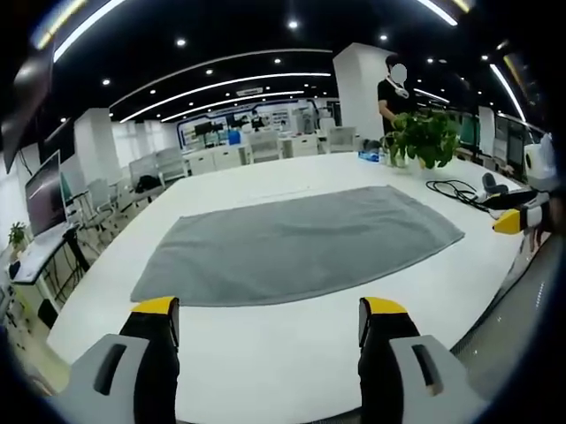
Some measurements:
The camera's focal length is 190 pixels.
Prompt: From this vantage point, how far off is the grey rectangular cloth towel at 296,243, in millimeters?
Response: 361mm from the camera.

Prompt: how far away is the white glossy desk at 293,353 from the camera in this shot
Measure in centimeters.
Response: Close to 16.8cm.

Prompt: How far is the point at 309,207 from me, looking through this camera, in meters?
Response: Approximately 0.493m.

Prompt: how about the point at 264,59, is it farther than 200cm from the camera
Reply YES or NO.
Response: YES.

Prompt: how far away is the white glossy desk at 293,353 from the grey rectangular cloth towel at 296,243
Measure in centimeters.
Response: They're about 21.8cm apart.

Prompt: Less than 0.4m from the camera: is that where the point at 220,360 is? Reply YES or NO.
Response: YES.

